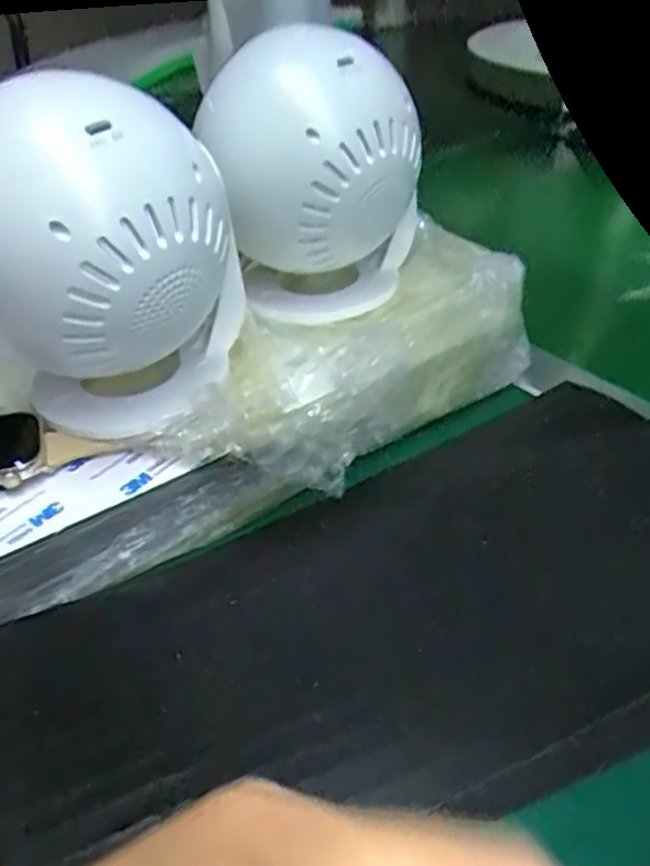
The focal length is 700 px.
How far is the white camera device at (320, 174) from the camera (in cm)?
32.9
